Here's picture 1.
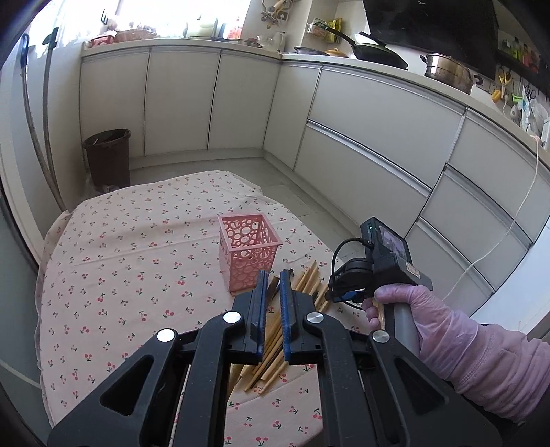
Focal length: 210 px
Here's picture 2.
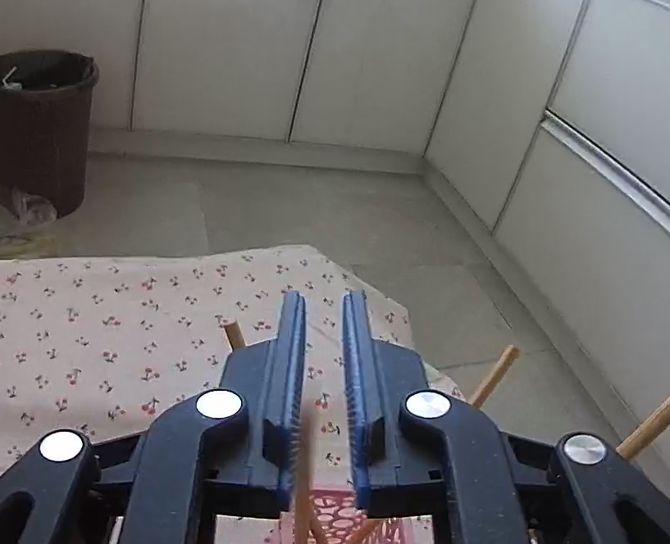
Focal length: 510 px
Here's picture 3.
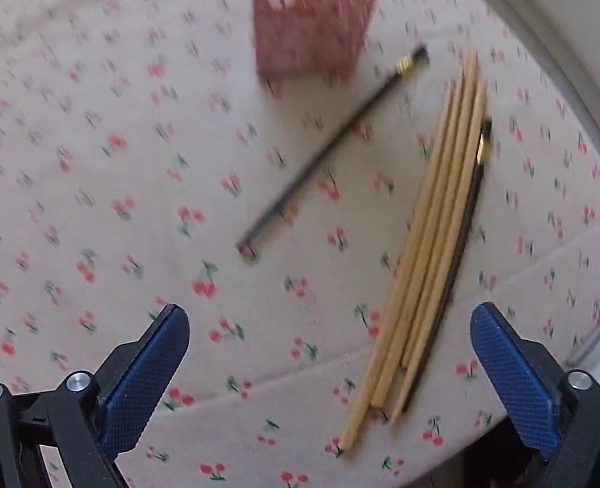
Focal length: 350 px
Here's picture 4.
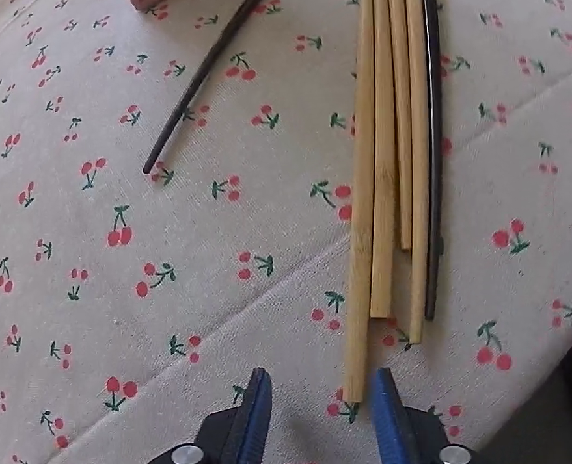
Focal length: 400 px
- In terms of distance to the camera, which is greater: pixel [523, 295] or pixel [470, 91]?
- pixel [470, 91]
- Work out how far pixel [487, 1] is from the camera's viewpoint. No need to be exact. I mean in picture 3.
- roughly 62 cm
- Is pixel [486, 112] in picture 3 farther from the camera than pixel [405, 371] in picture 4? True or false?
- true
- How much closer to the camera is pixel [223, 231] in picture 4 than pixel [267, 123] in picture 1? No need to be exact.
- 119 cm
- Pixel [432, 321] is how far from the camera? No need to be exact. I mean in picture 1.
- roughly 15 cm
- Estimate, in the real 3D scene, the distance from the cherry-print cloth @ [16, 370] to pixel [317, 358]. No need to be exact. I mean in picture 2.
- roughly 29 cm
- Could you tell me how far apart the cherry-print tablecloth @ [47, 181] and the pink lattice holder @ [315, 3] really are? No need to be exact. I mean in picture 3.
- roughly 20 cm
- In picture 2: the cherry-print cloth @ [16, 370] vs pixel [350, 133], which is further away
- pixel [350, 133]
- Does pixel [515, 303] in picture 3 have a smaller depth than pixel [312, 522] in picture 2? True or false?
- true
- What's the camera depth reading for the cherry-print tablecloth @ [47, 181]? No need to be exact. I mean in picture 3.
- roughly 19 cm
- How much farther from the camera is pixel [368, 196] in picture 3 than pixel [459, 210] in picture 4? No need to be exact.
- 6 cm
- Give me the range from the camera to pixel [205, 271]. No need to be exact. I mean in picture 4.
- roughly 15 cm
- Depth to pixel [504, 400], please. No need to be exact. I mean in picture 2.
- roughly 87 cm
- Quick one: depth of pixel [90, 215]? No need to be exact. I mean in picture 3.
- roughly 19 cm
